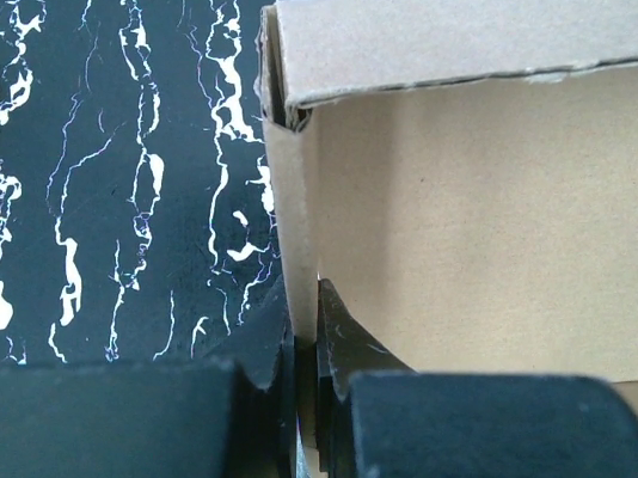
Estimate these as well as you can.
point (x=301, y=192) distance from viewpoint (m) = 0.09
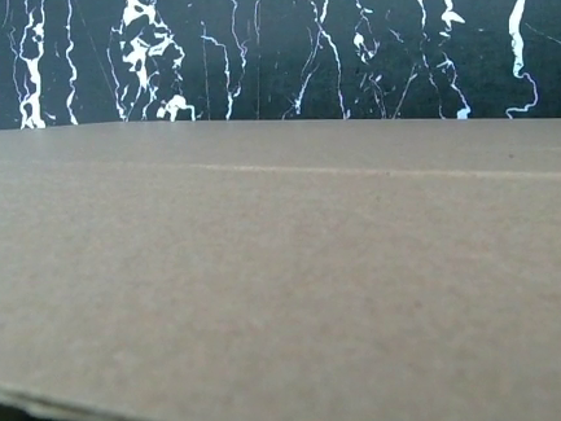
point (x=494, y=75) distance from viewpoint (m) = 0.29
